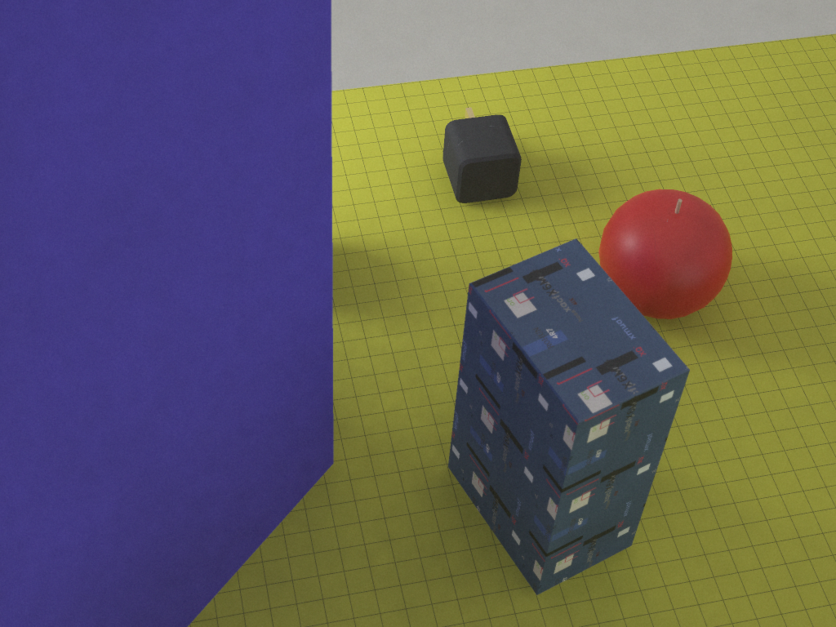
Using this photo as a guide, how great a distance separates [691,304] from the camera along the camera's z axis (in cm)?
82.2

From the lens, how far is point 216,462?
644mm

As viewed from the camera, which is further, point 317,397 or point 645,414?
point 317,397

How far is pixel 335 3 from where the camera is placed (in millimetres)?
2442

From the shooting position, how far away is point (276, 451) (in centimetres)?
69.9

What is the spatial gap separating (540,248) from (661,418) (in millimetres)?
261

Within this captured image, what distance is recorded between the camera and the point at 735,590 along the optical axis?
29.15 inches

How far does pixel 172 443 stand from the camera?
595mm

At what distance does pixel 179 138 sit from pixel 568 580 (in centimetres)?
36.9

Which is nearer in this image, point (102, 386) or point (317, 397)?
point (102, 386)

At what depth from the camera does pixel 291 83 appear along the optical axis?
532 mm

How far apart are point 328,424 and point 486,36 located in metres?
1.756

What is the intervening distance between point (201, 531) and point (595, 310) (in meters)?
0.220

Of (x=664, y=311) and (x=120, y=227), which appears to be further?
(x=664, y=311)

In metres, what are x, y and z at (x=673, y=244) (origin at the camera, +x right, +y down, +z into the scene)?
(0.151, -0.041, 0.805)

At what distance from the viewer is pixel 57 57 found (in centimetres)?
40.7

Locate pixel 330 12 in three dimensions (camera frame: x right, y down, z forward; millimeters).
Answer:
(-34, -117, 531)
